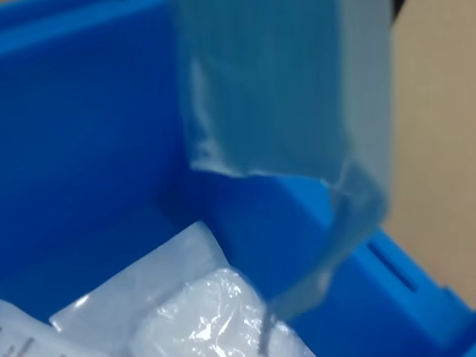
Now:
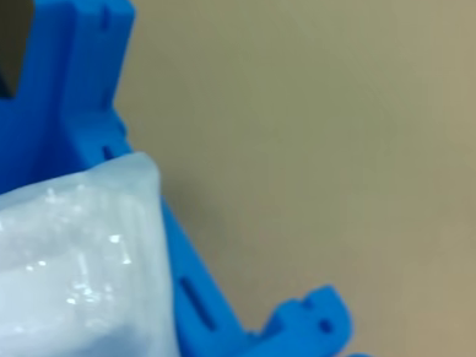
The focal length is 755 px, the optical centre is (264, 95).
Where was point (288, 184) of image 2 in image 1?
[403, 148]
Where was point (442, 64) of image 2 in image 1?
out of view
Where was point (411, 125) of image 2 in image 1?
out of view
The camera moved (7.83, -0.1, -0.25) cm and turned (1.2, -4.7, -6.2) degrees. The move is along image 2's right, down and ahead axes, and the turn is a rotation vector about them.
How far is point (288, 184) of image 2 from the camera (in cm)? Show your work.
Same point in image 1: (403, 148)
Lens distortion: small
With the camera's turn undone = (403, 148) rotated by (-1.2, 4.7, 6.2) degrees = (461, 183)
Disparity in x = 461 - 288 = 173 px
Pixels from centre = 461 - 264 = 197 px
Depth = (focal length * move right - pixels from centre * move ahead) / disparity = (755 * 7.83 - 197 * (-0.25)) / 173 = (5911.65 - (-49.25)) / 173 = 5960.9 / 173 = 34.5 cm
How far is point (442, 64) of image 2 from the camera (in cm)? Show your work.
Same point in image 1: out of view, so can't triangulate
Depth ~ 39.9 cm
